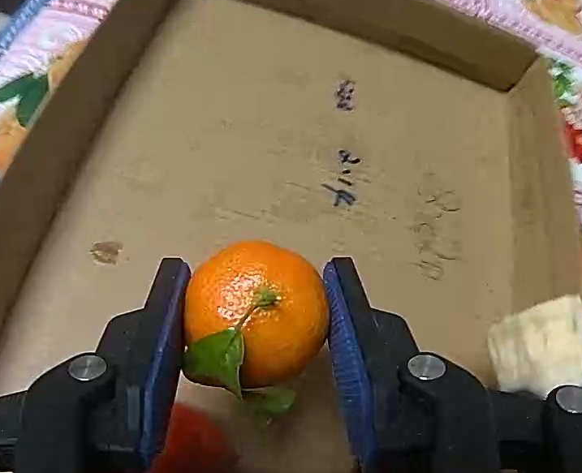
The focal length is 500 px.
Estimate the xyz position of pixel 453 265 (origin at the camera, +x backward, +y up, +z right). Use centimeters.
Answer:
(-20.4, -1.4, 6.8)

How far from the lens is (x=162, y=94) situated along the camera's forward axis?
20.8cm

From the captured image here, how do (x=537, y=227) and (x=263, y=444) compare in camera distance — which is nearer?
(x=263, y=444)

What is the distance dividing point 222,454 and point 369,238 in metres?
0.103

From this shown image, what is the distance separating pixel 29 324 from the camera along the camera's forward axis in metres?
0.157

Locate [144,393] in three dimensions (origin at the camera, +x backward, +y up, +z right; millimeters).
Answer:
(-79, -27, -24)

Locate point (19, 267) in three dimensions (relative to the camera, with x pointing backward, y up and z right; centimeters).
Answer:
(-15.9, -1.4, -9.5)

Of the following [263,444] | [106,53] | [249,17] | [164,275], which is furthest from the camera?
[249,17]

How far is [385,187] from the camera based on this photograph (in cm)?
21.2

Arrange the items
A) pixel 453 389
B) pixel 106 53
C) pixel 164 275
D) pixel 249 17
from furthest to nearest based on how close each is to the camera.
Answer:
pixel 249 17 > pixel 106 53 > pixel 164 275 > pixel 453 389

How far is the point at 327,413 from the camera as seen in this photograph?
16.8 centimetres

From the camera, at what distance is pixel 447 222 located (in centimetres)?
21.2

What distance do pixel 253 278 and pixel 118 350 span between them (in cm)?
3.3

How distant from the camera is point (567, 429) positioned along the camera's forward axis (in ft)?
0.219

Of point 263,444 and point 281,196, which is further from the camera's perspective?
point 281,196

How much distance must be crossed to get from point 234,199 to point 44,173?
7.3 centimetres

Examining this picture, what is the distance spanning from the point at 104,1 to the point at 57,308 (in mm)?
164

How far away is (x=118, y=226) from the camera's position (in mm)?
179

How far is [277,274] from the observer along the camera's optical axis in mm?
108

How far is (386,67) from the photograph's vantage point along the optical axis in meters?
0.244

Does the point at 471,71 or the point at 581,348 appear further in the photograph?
the point at 471,71

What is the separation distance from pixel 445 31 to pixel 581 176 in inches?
4.52
